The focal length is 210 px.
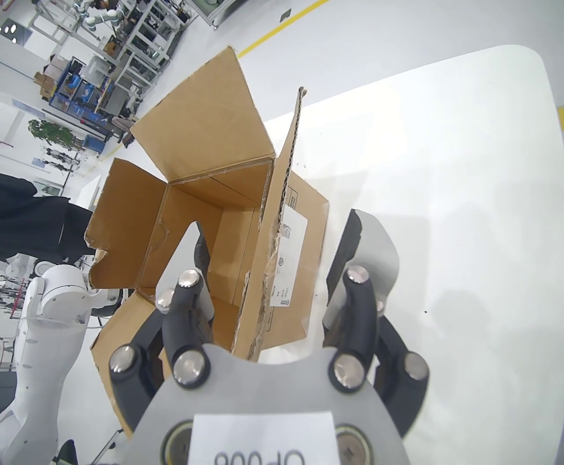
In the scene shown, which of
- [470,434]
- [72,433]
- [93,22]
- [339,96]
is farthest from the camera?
[93,22]

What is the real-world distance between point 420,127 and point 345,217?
0.178 metres

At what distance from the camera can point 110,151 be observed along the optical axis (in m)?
4.601

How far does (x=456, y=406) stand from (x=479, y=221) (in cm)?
21.2

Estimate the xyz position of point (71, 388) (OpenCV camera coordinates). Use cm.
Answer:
(-267.6, 215.9, 252.7)

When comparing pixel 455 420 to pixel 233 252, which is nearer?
pixel 455 420

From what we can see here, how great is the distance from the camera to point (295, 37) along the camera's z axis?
5.416 ft

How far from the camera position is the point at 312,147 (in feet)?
1.417

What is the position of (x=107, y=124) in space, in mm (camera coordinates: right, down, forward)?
(-3539, -2153, 4321)

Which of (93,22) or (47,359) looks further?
(93,22)

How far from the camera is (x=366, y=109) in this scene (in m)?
0.373

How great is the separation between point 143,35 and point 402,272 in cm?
514.7

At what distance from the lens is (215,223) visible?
0.509 metres

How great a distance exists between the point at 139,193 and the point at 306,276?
333 mm

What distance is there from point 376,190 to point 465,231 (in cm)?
12.9

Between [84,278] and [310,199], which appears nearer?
[310,199]

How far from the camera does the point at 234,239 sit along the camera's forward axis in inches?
18.85

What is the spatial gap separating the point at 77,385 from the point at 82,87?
5.462 metres

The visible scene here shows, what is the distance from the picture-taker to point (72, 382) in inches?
99.96

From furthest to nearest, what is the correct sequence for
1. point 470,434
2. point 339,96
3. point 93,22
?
1. point 93,22
2. point 339,96
3. point 470,434

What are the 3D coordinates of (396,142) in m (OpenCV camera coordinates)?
(0.195, -0.131, 0.325)

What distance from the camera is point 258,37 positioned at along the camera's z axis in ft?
6.631

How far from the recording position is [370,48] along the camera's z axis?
1.175 m
